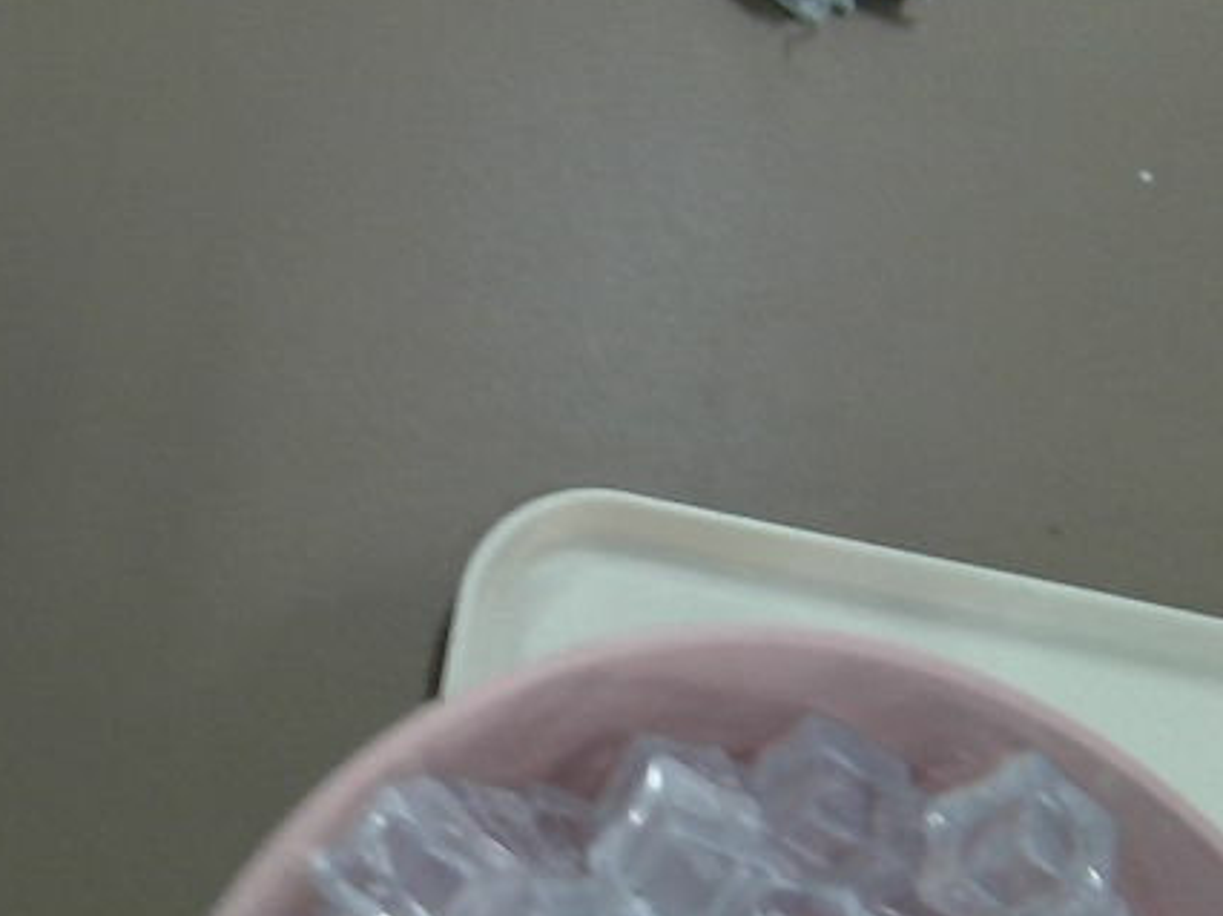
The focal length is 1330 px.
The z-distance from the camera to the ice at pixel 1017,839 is 8.9 inches.
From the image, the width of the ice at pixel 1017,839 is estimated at 1.2 inches.
